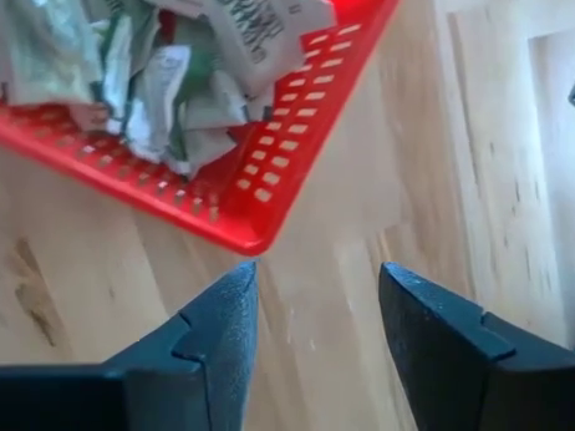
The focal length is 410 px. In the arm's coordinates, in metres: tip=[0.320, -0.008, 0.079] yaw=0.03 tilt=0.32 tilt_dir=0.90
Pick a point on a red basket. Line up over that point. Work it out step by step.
Red basket: pixel (230, 206)
Where the gripper would land: (268, 224)
Error right in the image ~ -0.021 m
Error up in the image ~ 0.013 m
Image right, in the arm's axes = (cos(yaw), sin(yaw)) = (cos(0.03), sin(0.03)) = (1.000, 0.030)
Image up, in the arm's axes = (-sin(yaw), cos(yaw)) = (-0.030, 1.000)
Move = error right * image right + error up * image up = -0.021 * (1.000, 0.030) + 0.013 * (-0.030, 1.000) = (-0.021, 0.012) m
Goal = tip + move = (0.320, -0.008) + (-0.021, 0.012) = (0.299, 0.004) m
Distance to move = sqrt((-0.021)**2 + 0.012**2) = 0.024 m
Lined up before moving (within 0.02 m)? 0.024 >= 0.02, so no
